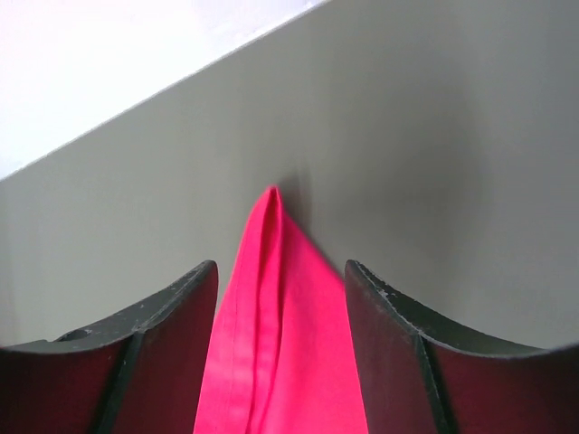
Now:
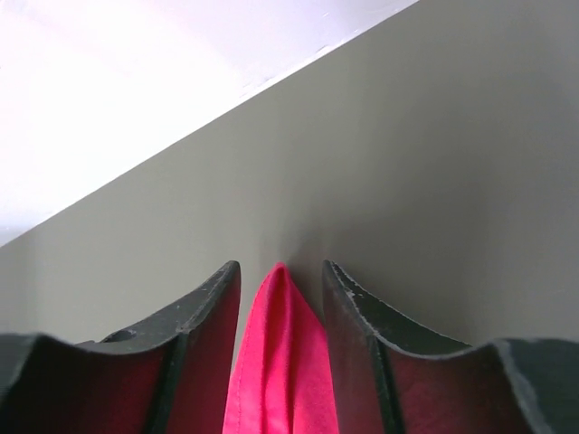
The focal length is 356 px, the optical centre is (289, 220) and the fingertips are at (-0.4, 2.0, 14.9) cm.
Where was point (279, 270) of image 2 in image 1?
[271, 191]
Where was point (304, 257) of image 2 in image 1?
[293, 181]
